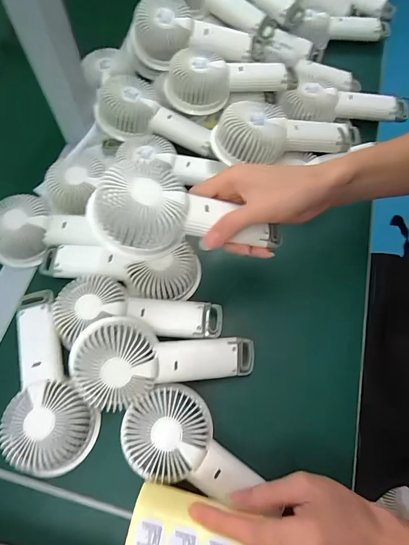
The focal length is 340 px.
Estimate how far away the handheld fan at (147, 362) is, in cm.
33.9
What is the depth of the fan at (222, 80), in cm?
46.6
